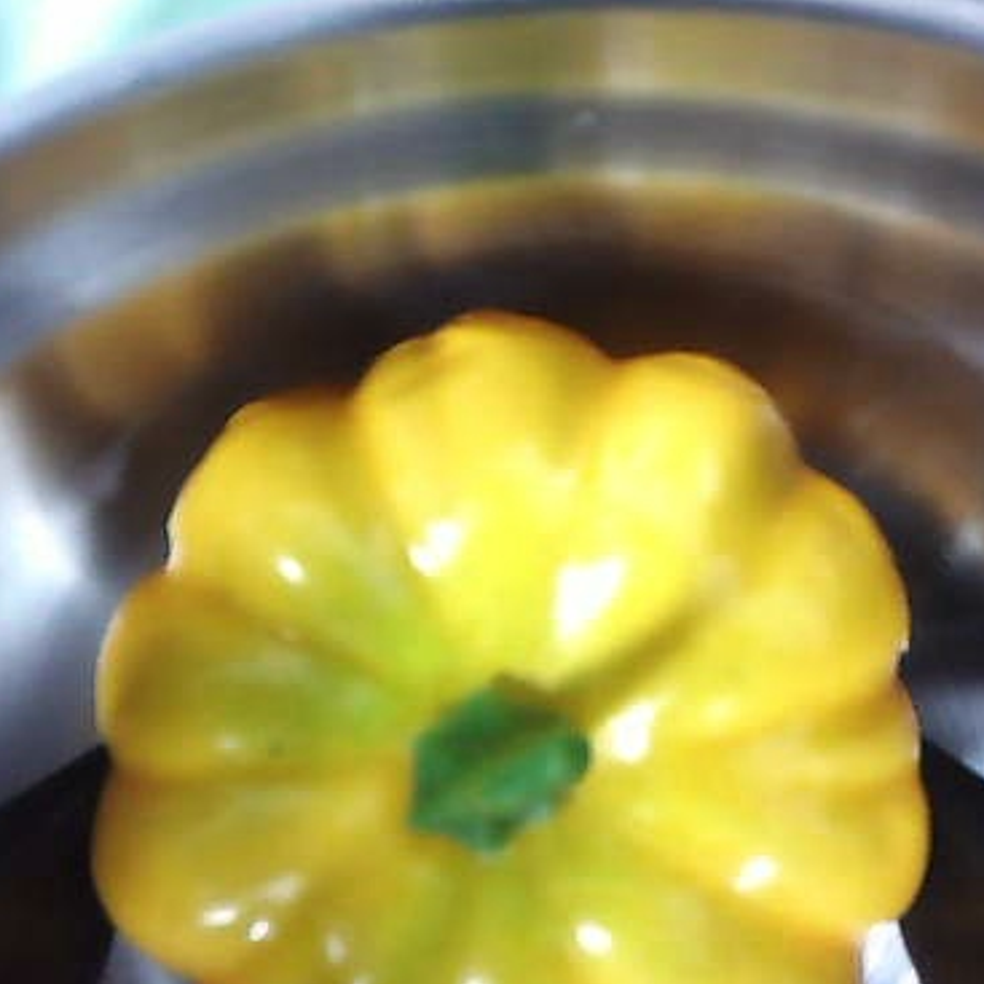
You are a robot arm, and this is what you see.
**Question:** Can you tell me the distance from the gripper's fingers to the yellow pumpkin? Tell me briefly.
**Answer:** The distance separating the yellow pumpkin from the fingertips is 2.8 centimeters.

